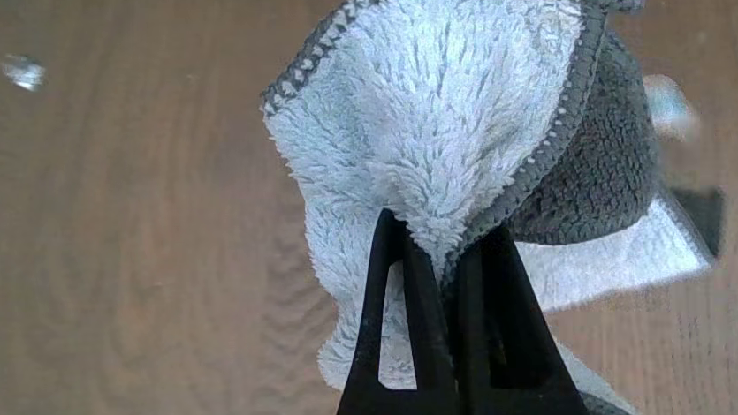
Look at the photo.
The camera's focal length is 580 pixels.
**How far back from the lens is the spot at pixel (470, 49)? (in m) Answer in a sentence.**
Along the camera's viewing axis, the spot at pixel (470, 49) is 0.092 metres out.

**Give me the depth of the spot at pixel (11, 27). (in m) Answer in a sentence.**
Looking through the camera, the spot at pixel (11, 27) is about 0.269 metres away.

**Give me the range from the camera to the spot at pixel (87, 344). (in m) Answer in a sentence.**
The spot at pixel (87, 344) is at a depth of 0.251 metres.

